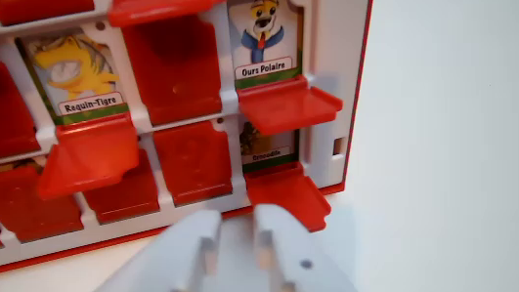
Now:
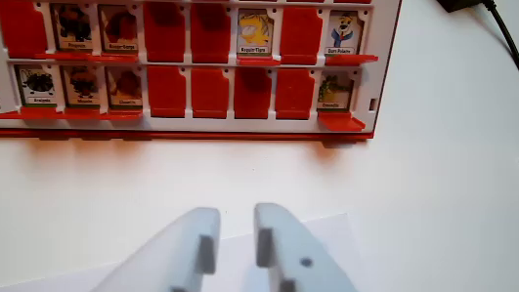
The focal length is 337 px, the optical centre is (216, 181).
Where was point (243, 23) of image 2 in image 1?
[47, 61]
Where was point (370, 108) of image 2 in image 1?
[335, 152]
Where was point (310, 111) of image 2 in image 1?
[232, 182]
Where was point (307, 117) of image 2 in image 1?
[229, 191]
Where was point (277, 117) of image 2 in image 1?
[176, 204]
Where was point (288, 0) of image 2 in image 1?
[122, 0]
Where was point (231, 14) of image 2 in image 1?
[1, 55]
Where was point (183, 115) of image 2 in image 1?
[1, 245]
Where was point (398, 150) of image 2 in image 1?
[383, 196]
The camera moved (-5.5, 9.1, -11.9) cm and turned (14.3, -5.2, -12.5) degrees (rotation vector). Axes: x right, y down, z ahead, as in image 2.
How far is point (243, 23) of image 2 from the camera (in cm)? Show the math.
In image 1: (47, 61)
Lens distortion: small
With the camera's turn undone = (47, 61) rotated by (-14.3, 5.2, 12.5) degrees = (111, 125)
Disparity in x = 111 - 243 = -132 px
Pixels from centre = 111 - 216 = -105 px
Depth = (focal length * move right - pixels from centre * move ahead) / disparity = (337 * (-5.5) - (-105) * (-11.9)) / (-132) = (-1853.5 - 1249.5) / (-132) = -3103 / (-132) = 23.5 cm
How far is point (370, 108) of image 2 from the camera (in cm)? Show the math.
In image 1: (335, 152)
Lens distortion: small
With the camera's turn undone = (335, 152) rotated by (-14.3, 5.2, 12.5) degrees = (368, 268)
Disparity in y = 268 - 108 = 160 px
Pixels from centre = 268 - 181 = 87 px
Depth = (focal length * move down - pixels from centre * move ahead) / disparity = (337 * 9.1 - 87 * (-11.9)) / 160 = (3066.7 - (-1035.3)) / 160 = 4102 / 160 = 25.6 cm
